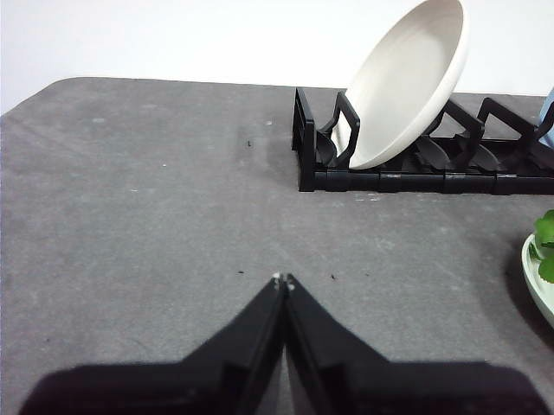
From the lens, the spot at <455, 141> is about 50 cm away.
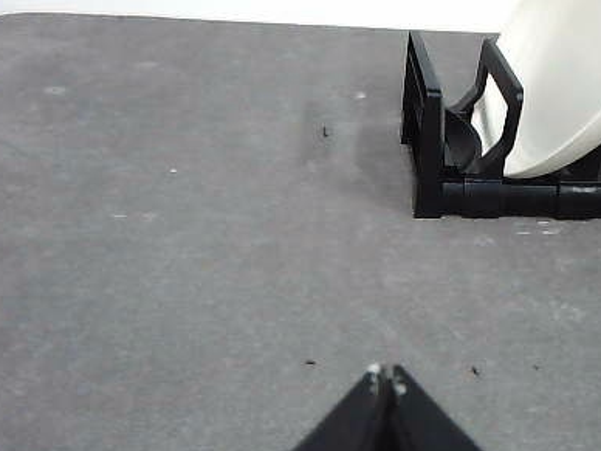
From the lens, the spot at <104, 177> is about 46 cm away.
